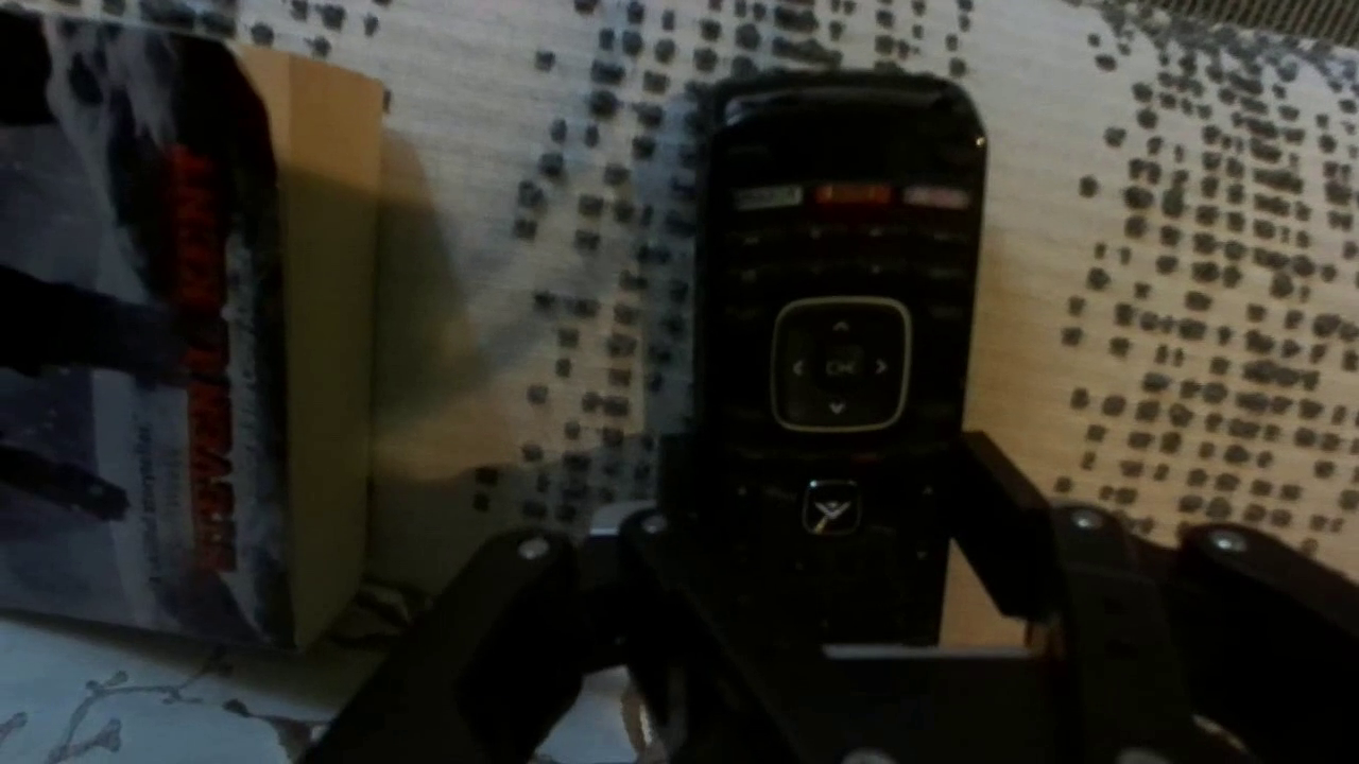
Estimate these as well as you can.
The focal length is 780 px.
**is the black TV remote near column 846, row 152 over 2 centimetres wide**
Yep.

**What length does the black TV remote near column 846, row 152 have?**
10.4 centimetres.

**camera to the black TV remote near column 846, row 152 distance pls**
13.8 centimetres.

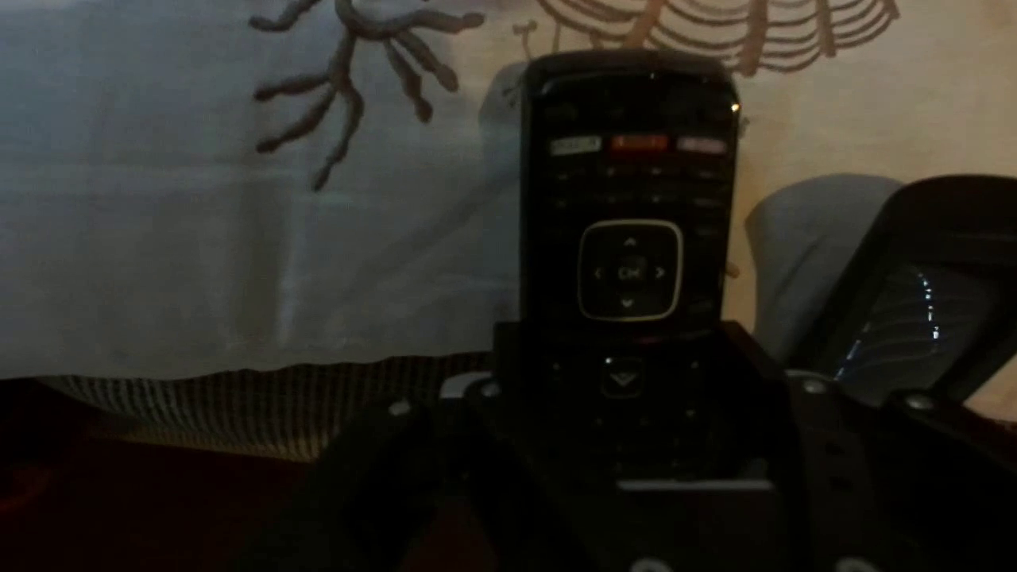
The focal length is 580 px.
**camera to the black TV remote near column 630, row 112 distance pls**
13.2 centimetres.

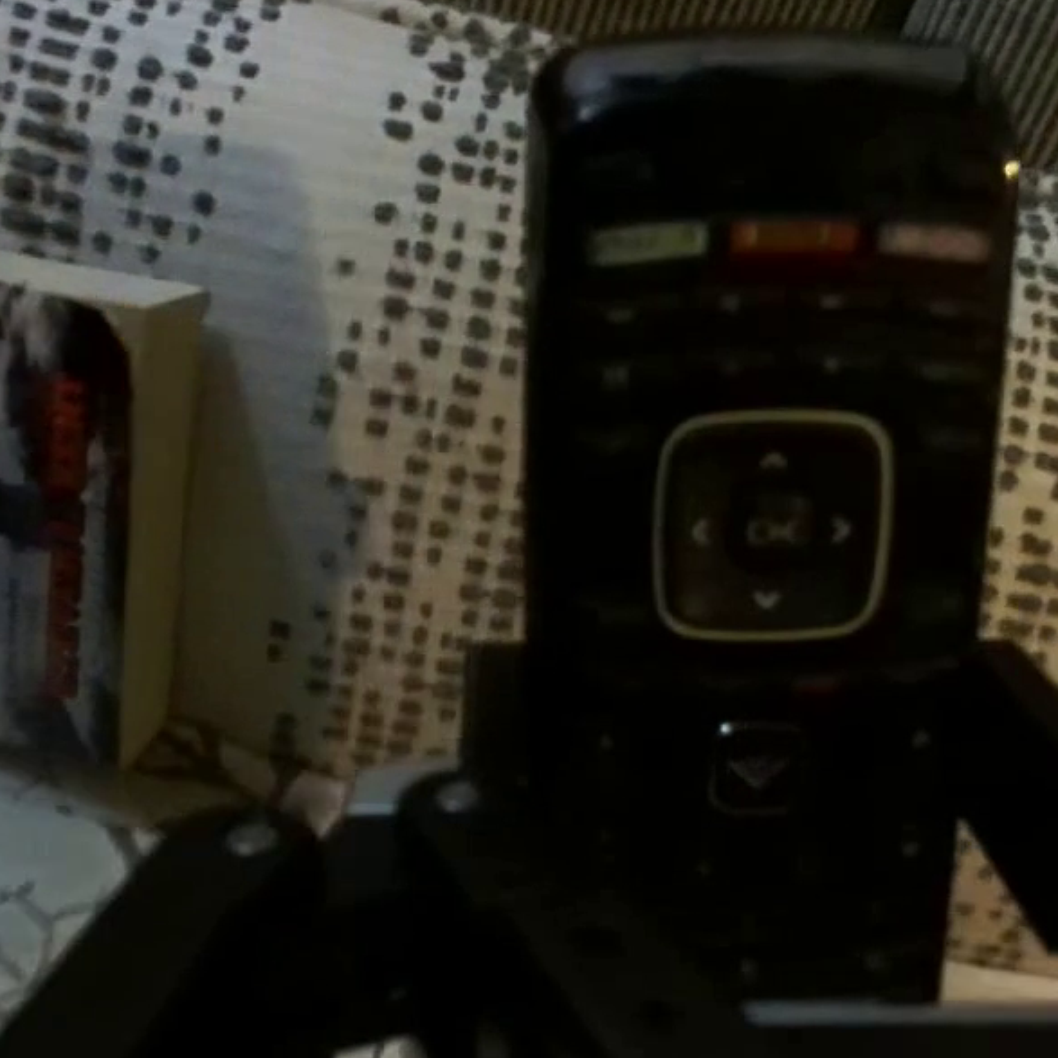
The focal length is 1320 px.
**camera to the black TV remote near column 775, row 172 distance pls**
13.9 centimetres.

